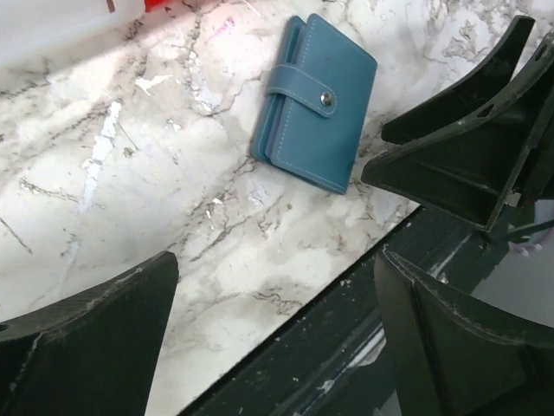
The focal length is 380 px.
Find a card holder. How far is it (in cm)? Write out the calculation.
Pixel: (305, 140)
Edge pixels: (296, 176), (336, 29)
Apparent span = √((336 - 296)² + (176 - 29)²) = 152 px
Actual span ≈ 10.6 cm
Depth = focal length × actual span / apparent span = 380 × 10.6 / 152 = 26.5 cm
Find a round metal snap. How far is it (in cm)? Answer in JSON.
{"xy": [325, 99], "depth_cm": 25.0}
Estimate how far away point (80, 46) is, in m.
0.185
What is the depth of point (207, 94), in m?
0.225
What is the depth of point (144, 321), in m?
0.116
